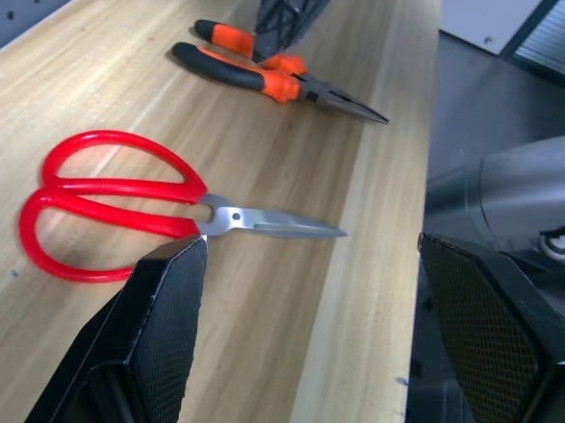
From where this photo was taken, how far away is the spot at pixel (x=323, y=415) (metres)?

Roughly 0.162 metres.

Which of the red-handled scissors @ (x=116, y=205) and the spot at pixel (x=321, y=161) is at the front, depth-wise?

The red-handled scissors @ (x=116, y=205).

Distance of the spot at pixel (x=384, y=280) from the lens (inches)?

Roughly 8.2 inches.

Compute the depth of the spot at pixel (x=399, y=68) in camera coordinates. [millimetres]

Roughly 327 millimetres.

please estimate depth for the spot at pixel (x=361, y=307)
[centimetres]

Roughly 19.5 centimetres.

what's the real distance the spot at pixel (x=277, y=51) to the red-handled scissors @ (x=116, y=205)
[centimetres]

Roughly 15.6 centimetres.

